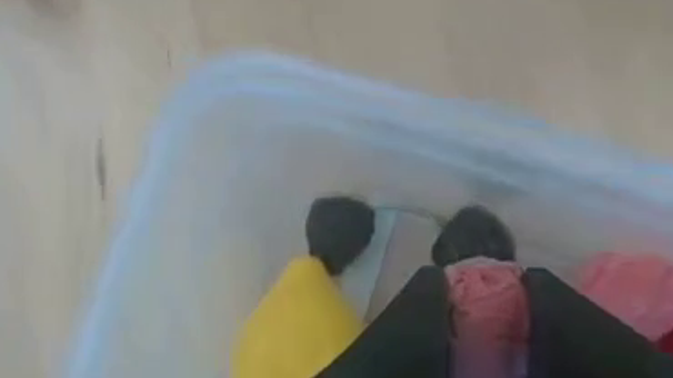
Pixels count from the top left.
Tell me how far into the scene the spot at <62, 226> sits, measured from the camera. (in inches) About 9.8 inches.
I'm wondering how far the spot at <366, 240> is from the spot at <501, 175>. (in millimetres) About 51 millimetres.
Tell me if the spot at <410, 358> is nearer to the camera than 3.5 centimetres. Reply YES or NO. NO.
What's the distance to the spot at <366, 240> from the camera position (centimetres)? About 20.2 centimetres.
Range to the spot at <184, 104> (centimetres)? About 23.8 centimetres.
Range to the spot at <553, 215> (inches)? About 7.3 inches.
